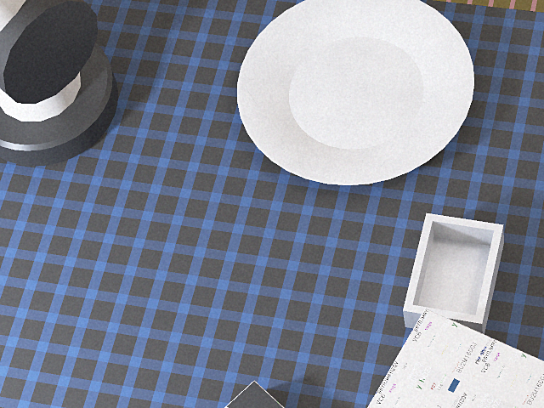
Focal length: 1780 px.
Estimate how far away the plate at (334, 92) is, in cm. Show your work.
True span ~ 21.9 cm
Opposite edges: (237, 92), (473, 92)
Apparent span = 473 - 237 = 236 px
Depth = focal length * true span / apparent span = 1780 * 21.9 / 236 = 165.2 cm
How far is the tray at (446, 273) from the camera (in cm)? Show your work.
True span ~ 7.1 cm
Opposite edges: (413, 267), (494, 284)
Apparent span = sqrt((494 - 413)**2 + (284 - 267)**2) = 83 px
Depth = focal length * true span / apparent span = 1780 * 7.1 / 83 = 152.3 cm
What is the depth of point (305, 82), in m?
1.679
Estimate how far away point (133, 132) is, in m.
1.680
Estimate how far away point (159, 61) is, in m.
1.718
